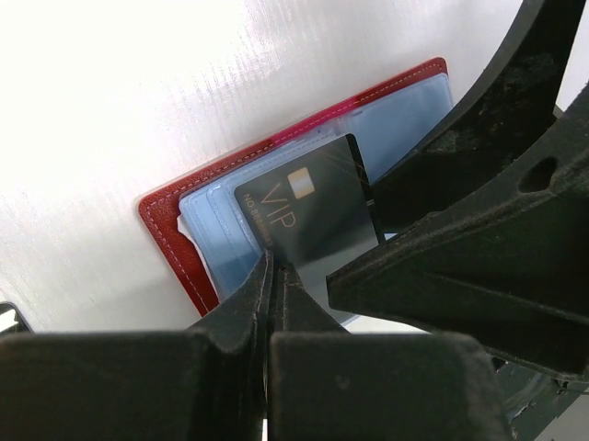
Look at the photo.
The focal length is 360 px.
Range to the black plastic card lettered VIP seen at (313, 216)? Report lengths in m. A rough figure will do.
0.15 m
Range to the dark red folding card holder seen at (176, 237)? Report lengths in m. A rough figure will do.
0.14 m
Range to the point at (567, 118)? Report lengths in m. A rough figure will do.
0.08 m
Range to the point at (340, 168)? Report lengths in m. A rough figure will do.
0.15 m
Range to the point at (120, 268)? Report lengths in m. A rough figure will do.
0.13 m
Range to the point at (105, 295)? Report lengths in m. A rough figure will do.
0.13 m
